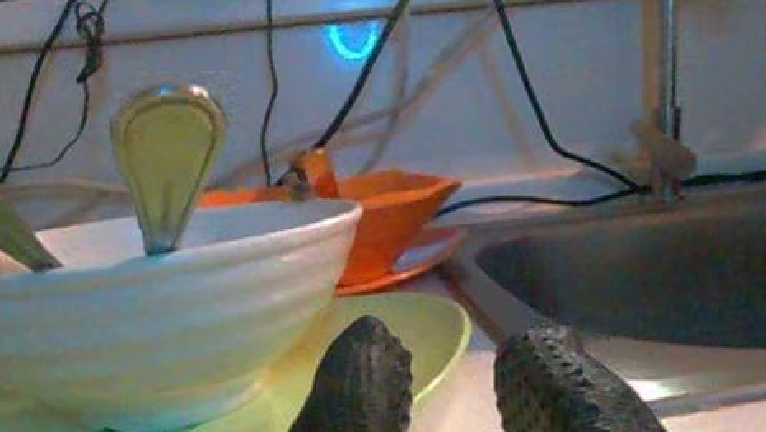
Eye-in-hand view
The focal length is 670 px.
breadth of the spoon handle near (165, 157) (cm) = 3
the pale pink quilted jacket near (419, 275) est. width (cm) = Not in the image
pixel of the bowl = (135, 319)
